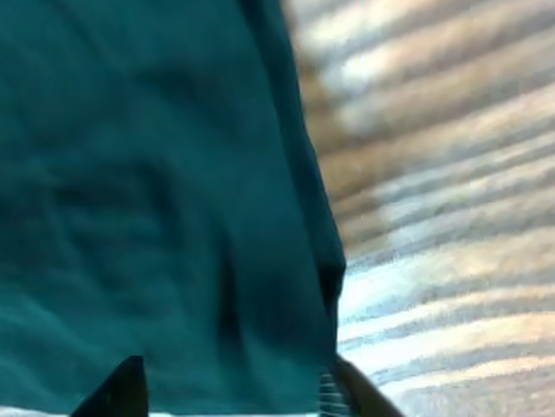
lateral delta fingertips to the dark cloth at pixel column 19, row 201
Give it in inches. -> 2.0 inches left
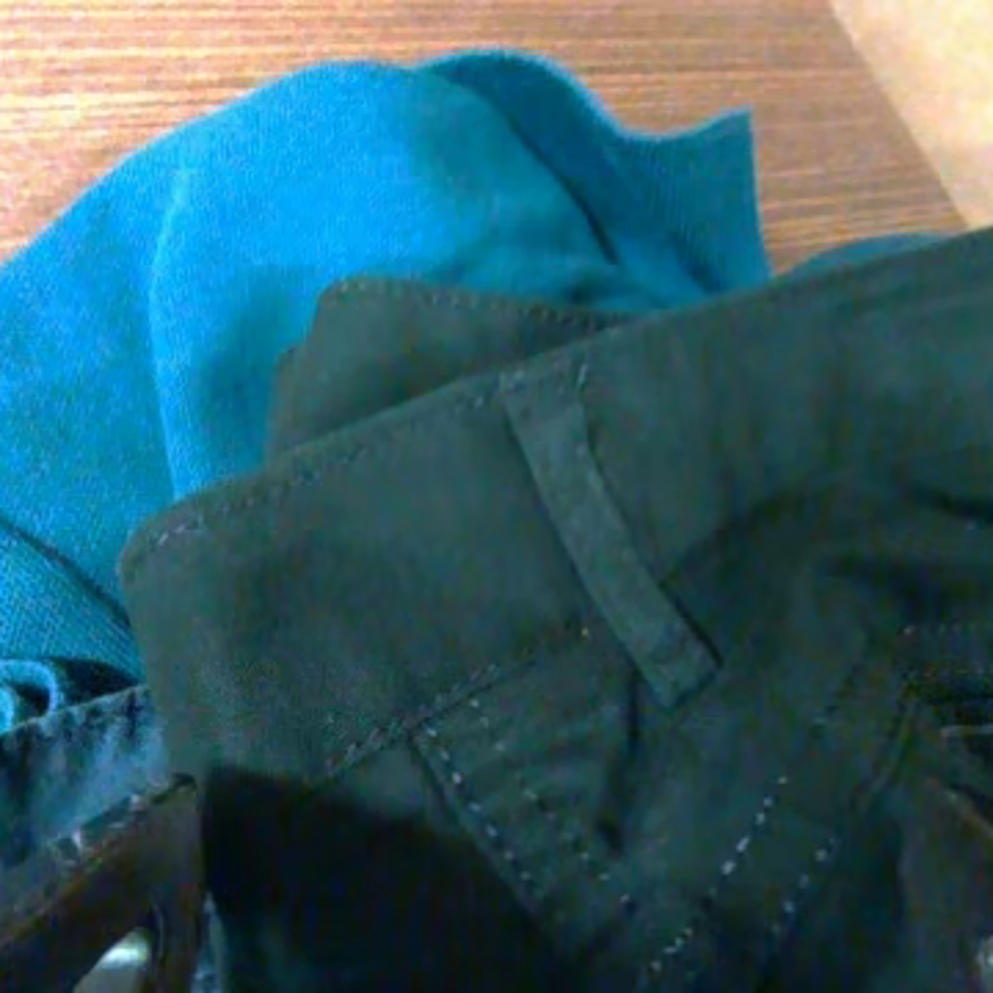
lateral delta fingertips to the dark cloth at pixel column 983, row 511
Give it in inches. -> 2.7 inches right
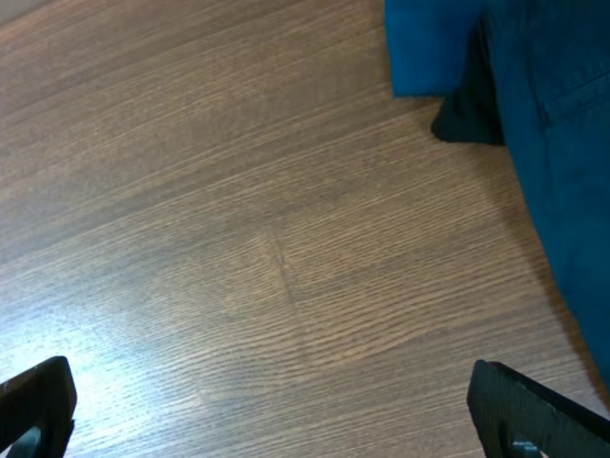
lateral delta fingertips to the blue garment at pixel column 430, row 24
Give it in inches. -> 4.0 inches right
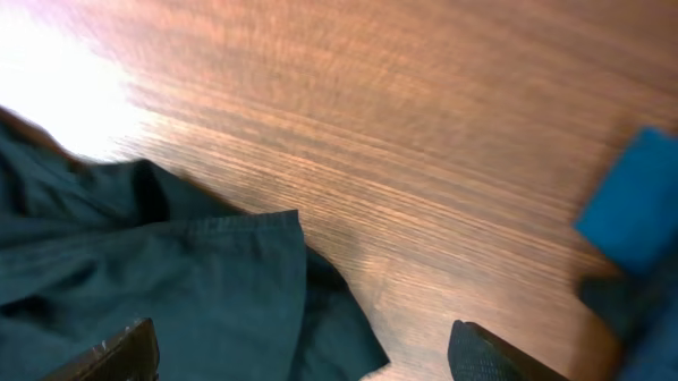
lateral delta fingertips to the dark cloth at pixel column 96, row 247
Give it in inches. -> 3.8 inches left
